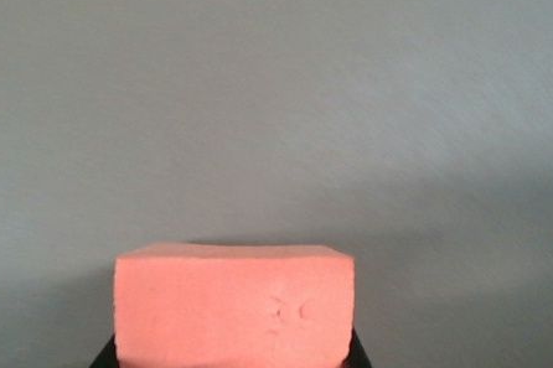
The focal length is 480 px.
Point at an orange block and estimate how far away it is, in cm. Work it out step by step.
Location: (233, 333)
Endpoints: (118, 355), (345, 355)
Size in the image = 345 - 118 = 227 px
Physical size: about 6.1 cm
Distance = focal length * physical size / size in the image = 480 * 6.1 / 227 = 12.9 cm
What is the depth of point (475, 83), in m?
0.21
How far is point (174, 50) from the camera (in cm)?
19.8
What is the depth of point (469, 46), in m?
0.21
